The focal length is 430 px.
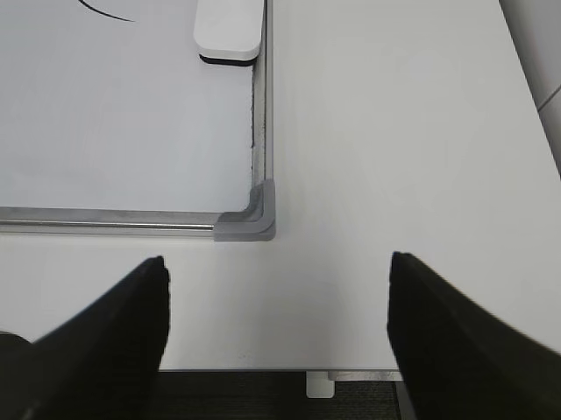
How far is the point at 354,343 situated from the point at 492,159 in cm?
21.0

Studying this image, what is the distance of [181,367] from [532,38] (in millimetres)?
467

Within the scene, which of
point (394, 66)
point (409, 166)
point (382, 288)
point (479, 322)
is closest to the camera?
point (479, 322)

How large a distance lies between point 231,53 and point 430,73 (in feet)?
0.647

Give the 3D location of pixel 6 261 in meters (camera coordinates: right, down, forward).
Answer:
(-0.199, 0.049, 0.313)

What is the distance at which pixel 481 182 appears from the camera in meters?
0.377

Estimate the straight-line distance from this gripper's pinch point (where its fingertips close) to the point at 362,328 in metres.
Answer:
0.212

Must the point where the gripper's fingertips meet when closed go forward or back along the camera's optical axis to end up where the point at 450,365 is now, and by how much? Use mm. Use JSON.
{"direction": "back", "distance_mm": 36}

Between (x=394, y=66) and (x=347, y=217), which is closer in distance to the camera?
(x=347, y=217)

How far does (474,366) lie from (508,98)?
16.28 inches

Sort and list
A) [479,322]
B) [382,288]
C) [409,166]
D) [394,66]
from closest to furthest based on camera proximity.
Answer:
[479,322], [382,288], [409,166], [394,66]

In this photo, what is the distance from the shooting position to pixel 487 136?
0.399 meters

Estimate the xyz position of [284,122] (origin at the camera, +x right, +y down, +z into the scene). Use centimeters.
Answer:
(0.2, -6.5, 38.9)

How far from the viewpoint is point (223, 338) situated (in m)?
0.300

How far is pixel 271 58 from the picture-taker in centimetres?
42.0

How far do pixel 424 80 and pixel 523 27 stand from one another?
14.9 centimetres

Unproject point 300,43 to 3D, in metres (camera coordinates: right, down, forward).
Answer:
(0.018, -0.152, 0.435)

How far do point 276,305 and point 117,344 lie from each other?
0.782ft

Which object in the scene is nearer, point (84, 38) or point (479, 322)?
point (479, 322)

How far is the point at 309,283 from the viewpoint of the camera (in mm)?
324

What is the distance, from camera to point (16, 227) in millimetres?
319

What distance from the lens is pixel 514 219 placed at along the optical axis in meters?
0.363

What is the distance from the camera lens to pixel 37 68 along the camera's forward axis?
0.388 m

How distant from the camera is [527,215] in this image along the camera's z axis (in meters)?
0.365

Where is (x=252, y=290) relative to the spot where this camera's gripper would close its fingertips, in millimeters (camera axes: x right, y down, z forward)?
(-21, 46, 196)

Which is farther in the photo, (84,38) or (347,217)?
(84,38)

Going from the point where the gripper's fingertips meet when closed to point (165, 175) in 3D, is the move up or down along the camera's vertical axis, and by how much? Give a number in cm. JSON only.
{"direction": "up", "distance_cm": 4.1}
